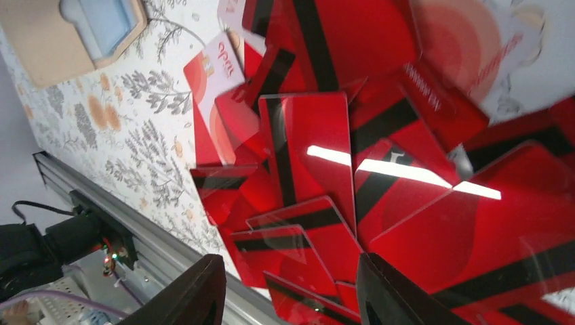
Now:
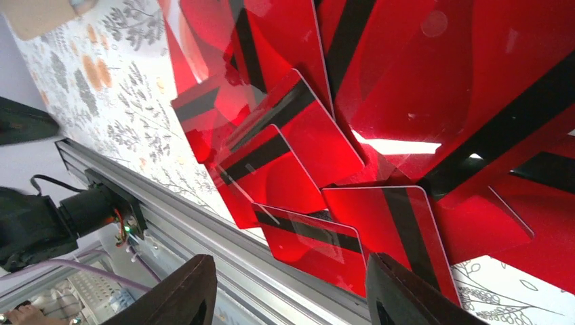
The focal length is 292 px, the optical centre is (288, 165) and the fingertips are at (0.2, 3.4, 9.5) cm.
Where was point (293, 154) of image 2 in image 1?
[313, 251]
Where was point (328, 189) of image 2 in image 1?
[342, 284]
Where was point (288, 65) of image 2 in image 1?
[321, 188]
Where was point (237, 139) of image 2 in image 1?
[259, 222]
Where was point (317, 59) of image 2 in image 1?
[348, 193]
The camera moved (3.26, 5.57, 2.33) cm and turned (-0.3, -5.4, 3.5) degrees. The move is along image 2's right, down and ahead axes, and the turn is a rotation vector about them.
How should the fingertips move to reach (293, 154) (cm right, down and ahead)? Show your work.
In image 1: (313, 251)
Lens distortion: small
Without the rotation = (313, 251) rotated by (0.3, 5.4, -3.5) degrees = (346, 248)
Disparity in y = 248 - 154 = 94 px
Pixels from centre = 248 - 165 = 83 px
Depth = (focal length * move down - pixels from centre * move ahead) / disparity = (292 * 5.57 - 83 * 2.33) / 94 = (1626.44 - 193.39) / 94 = 1433.05 / 94 = 15.2 cm
Right of the camera = (x - centre x) * depth / focal length = (293 - 288) * 15.2 / 292 = 0.3 cm
Down from the camera = (y - centre y) * depth / focal length = (154 - 165) * 15.2 / 292 = -0.6 cm
From the fingertips = (right, down, depth) - fingertips = (0.3, -0.6, 15.2) - (0.2, 3.4, 9.5) = (0.1, -4.0, 5.7) cm
Between the fingers? no
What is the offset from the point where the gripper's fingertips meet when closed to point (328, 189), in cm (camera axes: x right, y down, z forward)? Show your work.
In image 1: (342, 284)
Lens distortion: small
Without the rotation = (342, 284) rotated by (0.3, 5.4, -3.5) degrees = (378, 281)
Disparity in y = 281 - 189 = 92 px
Pixels from centre = 281 - 165 = 116 px
Depth = (focal length * move down - pixels from centre * move ahead) / disparity = (292 * 5.57 - 116 * 2.33) / 92 = (1626.44 - 270.28) / 92 = 1356.16 / 92 = 14.7 cm
Right of the camera = (x - centre x) * depth / focal length = (328 - 288) * 14.7 / 292 = 2.0 cm
Down from the camera = (y - centre y) * depth / focal length = (189 - 165) * 14.7 / 292 = 1.2 cm
From the fingertips = (right, down, depth) - fingertips = (2.0, 1.2, 14.7) - (0.2, 3.4, 9.5) = (1.8, -2.2, 5.2) cm
Between the fingers? no
